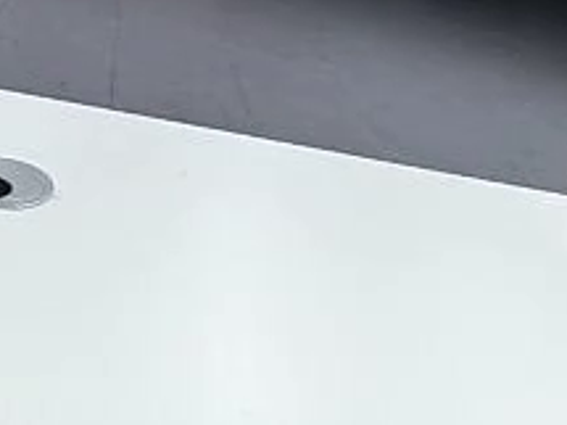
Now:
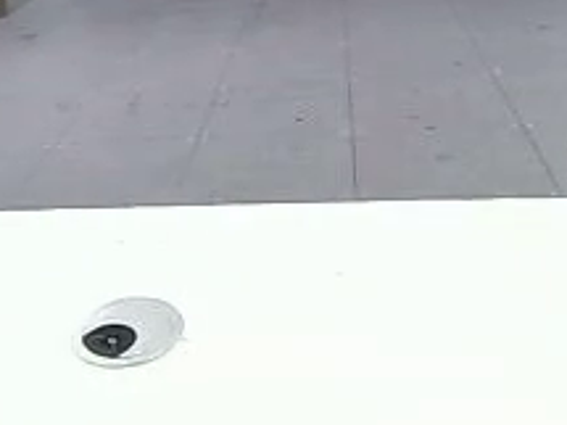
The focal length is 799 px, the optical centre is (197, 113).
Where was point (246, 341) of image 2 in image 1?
[112, 208]
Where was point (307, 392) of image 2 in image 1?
[167, 251]
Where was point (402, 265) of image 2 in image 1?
[236, 177]
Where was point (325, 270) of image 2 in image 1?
[175, 169]
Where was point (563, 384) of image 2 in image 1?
[358, 272]
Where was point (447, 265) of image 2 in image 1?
[271, 183]
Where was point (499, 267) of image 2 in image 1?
[311, 192]
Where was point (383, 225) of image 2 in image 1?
[219, 146]
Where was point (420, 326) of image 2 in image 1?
[254, 220]
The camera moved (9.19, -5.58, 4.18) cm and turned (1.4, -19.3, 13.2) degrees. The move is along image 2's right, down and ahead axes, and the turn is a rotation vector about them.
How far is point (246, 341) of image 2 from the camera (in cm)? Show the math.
Same point in image 1: (112, 208)
Lens distortion: small
With the camera's turn undone = (112, 208) rotated by (-1.4, 19.3, -13.2) degrees = (410, 216)
Parallax in x = 410 - 246 = 164 px
Pixels from centre = 410 - 197 = 213 px
Depth = (focal length * move right - pixels from centre * move ahead) / parallax = (799 * 9.19 - 213 * 4.18) / 164 = (7342.81 - 890.34) / 164 = 6452.47 / 164 = 39.3 cm
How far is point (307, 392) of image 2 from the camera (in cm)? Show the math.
Same point in image 1: (167, 251)
Lens distortion: small
With the camera's turn undone = (167, 251) rotated by (-1.4, 19.3, -13.2) degrees = (479, 250)
Parallax in x = 479 - 307 = 172 px
Pixels from centre = 479 - 197 = 282 px
Depth = (focal length * move right - pixels from centre * move ahead) / parallax = (799 * 9.19 - 282 * 4.18) / 172 = (7342.81 - 1178.76) / 172 = 6164.05 / 172 = 35.8 cm
